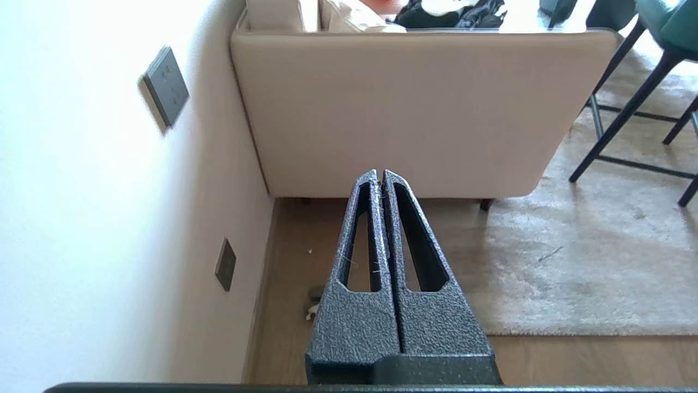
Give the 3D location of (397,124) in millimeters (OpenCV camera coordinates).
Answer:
(126, -203, 913)

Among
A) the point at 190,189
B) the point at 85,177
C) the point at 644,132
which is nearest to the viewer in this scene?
the point at 85,177

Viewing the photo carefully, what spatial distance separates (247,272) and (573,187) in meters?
1.231

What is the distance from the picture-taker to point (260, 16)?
2.470 feet

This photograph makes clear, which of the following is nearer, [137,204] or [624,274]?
[137,204]

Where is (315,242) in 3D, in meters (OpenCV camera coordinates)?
(-0.111, 0.132, 1.220)

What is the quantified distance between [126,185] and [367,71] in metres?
0.560

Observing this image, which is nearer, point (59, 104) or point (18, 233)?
point (18, 233)

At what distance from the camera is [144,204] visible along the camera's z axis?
0.455m

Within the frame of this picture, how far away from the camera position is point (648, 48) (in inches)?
78.58

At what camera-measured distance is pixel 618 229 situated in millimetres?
1234

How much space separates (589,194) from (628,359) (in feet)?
1.981

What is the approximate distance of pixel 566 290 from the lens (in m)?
1.093

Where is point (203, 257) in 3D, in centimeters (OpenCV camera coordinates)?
(-25.9, 9.7, 63.8)

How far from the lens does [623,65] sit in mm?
1895

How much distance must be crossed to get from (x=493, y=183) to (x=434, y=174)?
195 millimetres

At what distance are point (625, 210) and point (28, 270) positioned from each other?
5.304ft

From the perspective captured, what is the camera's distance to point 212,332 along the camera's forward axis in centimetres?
68.7

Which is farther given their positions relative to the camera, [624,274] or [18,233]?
[624,274]

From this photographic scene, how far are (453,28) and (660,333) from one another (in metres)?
1.081

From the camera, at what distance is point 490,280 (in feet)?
3.662

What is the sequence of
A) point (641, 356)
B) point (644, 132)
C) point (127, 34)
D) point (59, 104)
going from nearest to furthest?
point (59, 104), point (127, 34), point (641, 356), point (644, 132)

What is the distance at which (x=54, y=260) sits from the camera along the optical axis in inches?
12.45
